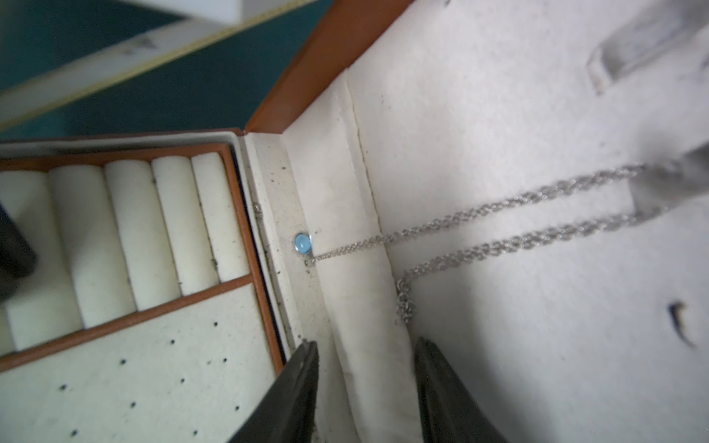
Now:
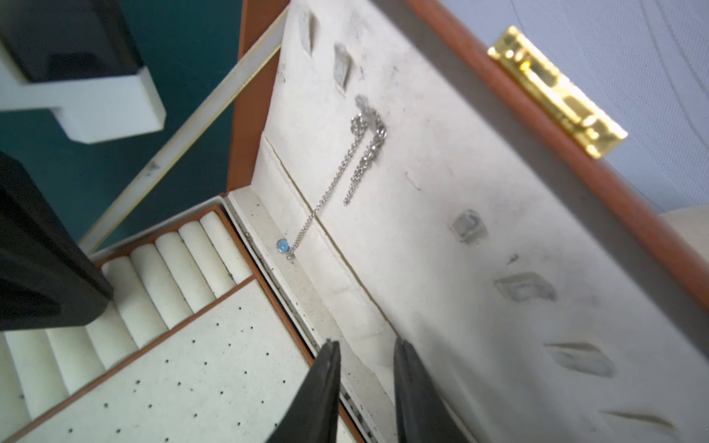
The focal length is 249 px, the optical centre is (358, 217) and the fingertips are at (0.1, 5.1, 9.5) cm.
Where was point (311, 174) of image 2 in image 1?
[409, 179]
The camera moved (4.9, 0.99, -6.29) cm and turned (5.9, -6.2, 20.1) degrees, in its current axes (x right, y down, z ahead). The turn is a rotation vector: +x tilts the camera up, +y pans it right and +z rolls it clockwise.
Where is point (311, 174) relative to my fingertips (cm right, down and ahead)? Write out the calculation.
In image 1: (409, 179)
Lens distortion: small
Corrected for the turn = (409, 179) rotated by (-5.9, 6.2, -20.1) degrees = (424, 184)
Parallax in x = 424 − 311 = 113 px
Pixels from centre = 424 − 358 = 66 px
Depth = (focal length × move right − pixels from centre × move ahead) ÷ parallax = (249 × 4.9 − 66 × (-6.29)) ÷ 113 = (1220.1 − (-415.14)) ÷ 113 = 1635.24 ÷ 113 = 14.5 cm
Right of the camera = (x − centre x) × depth ÷ focal length = (311 − 358) × 14.5 ÷ 249 = -2.7 cm
Down from the camera = (y − centre y) × depth ÷ focal length = (174 − 217) × 14.5 ÷ 249 = -2.5 cm
Offset = (right, down, depth) − fingertips = (-2.7, -2.5, 14.5) − (0.1, 5.1, 9.5) = (-2.8, -7.6, 5.0) cm
Between the fingers? no
